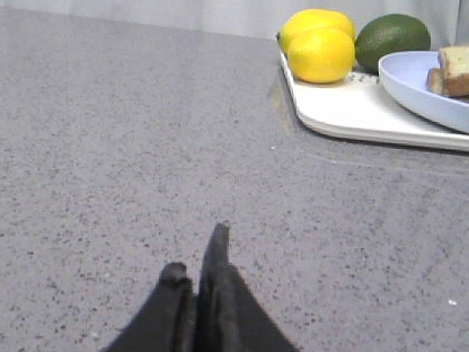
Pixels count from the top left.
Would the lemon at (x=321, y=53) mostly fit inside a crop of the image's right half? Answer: Yes
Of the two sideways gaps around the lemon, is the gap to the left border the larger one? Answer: Yes
